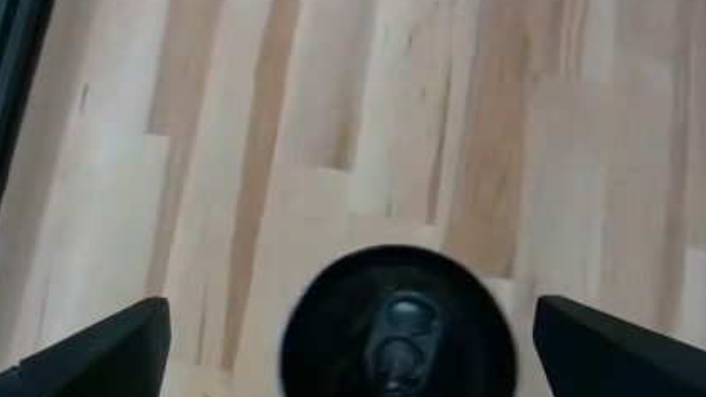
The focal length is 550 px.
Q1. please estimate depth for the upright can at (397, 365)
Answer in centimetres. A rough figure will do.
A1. 12 centimetres

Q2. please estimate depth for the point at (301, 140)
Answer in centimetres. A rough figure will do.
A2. 30 centimetres

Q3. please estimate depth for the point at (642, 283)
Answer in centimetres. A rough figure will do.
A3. 29 centimetres

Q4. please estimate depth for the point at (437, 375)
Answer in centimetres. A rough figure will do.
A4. 12 centimetres

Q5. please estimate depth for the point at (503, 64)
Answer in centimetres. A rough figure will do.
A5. 32 centimetres

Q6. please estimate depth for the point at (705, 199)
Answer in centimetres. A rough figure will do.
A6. 31 centimetres

